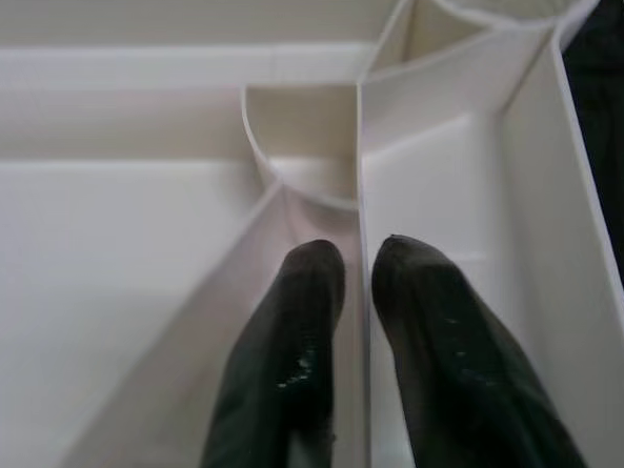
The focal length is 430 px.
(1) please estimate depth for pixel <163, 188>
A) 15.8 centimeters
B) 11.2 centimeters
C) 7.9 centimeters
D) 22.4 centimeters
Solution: A) 15.8 centimeters
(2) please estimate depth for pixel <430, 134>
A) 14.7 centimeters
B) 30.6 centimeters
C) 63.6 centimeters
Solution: A) 14.7 centimeters
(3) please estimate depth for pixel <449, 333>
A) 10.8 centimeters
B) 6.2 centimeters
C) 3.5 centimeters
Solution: B) 6.2 centimeters
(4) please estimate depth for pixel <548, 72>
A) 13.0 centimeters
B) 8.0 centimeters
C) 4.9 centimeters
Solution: A) 13.0 centimeters
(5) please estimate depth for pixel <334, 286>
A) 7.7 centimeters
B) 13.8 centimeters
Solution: A) 7.7 centimeters
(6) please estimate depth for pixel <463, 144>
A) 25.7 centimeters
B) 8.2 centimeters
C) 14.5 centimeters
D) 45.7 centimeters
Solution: C) 14.5 centimeters
